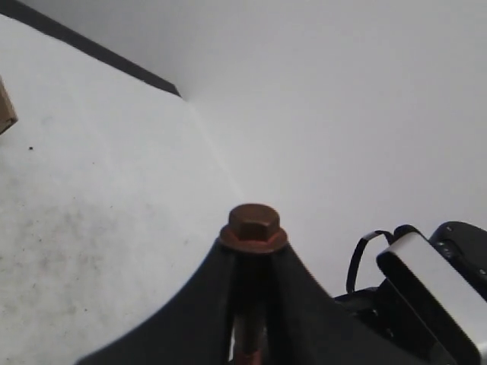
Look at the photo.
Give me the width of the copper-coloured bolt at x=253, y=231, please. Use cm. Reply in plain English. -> The width of the copper-coloured bolt at x=253, y=231 is 1.8 cm.
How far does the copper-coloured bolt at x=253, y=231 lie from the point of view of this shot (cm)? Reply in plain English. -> The copper-coloured bolt at x=253, y=231 is at a depth of 10.9 cm.
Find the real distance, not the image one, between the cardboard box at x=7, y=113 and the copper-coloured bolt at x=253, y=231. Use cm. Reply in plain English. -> The distance separating the cardboard box at x=7, y=113 and the copper-coloured bolt at x=253, y=231 is roughly 30.2 cm.
